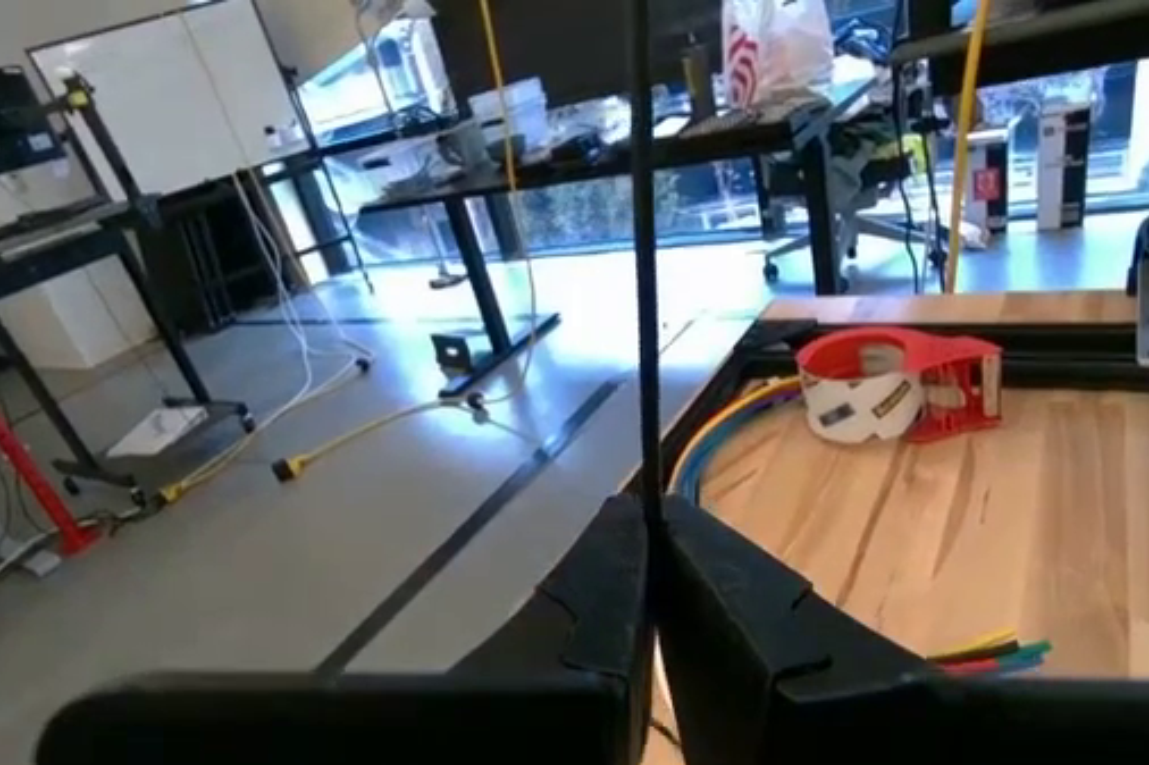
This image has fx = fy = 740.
Operator: Across, is the red tape dispenser bigger than 0.2 meters? Reply YES or NO.
Robot: NO
Operator: The red tape dispenser — depth (m)? Number only.
Robot: 0.504
